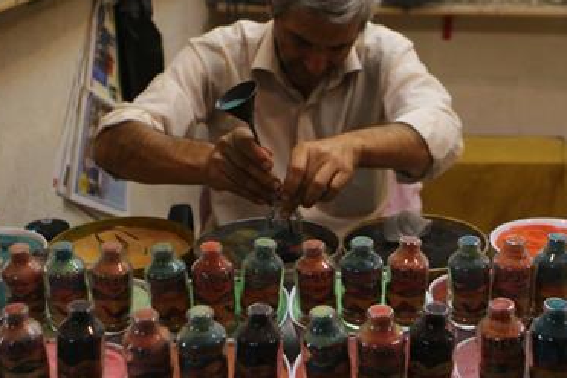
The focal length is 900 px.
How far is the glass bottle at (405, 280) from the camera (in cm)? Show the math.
Edge pixels: (409, 235), (407, 325)
True size ≈ 14.0 cm
Apparent size = √((409 − 407)² + (325 − 235)²) = 90 px
Depth = focal length × true size / apparent size = 900 × 14.0 / 90 = 140.0 cm
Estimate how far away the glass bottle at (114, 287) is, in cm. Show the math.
Edge pixels: (111, 241), (111, 333)
True size ≈ 14.3 cm
Apparent size = 333 − 241 = 92 px
Depth = focal length × true size / apparent size = 900 × 14.3 / 92 = 139.9 cm
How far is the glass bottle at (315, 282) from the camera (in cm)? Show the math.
Edge pixels: (312, 239), (318, 306)
True size ≈ 10.6 cm
Apparent size = √((318 − 312)² + (306 − 239)²) = 67 px
Depth = focal length × true size / apparent size = 900 × 10.6 / 67 = 142.4 cm
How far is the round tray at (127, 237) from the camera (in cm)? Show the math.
Edge pixels: (55, 241), (195, 241)
True size ≈ 30.2 cm
Apparent size = 195 − 55 = 140 px
Depth = focal length × true size / apparent size = 900 × 30.2 / 140 = 194.1 cm
